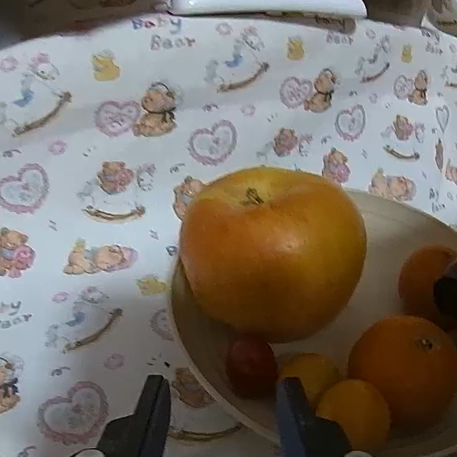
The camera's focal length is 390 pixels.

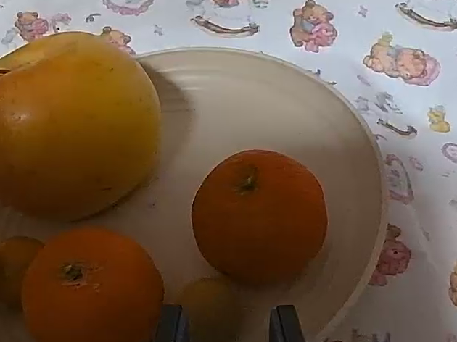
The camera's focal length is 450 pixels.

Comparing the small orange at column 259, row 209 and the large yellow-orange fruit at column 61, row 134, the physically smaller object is the small orange.
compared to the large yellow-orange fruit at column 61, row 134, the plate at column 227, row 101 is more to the right in this shot.
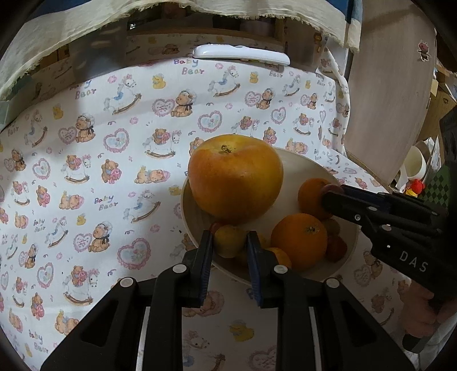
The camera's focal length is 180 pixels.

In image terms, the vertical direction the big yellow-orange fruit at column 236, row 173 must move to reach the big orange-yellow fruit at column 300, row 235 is down.
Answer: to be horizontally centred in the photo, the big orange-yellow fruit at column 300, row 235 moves left.
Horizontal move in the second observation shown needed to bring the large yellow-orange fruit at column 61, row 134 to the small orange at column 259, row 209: right.
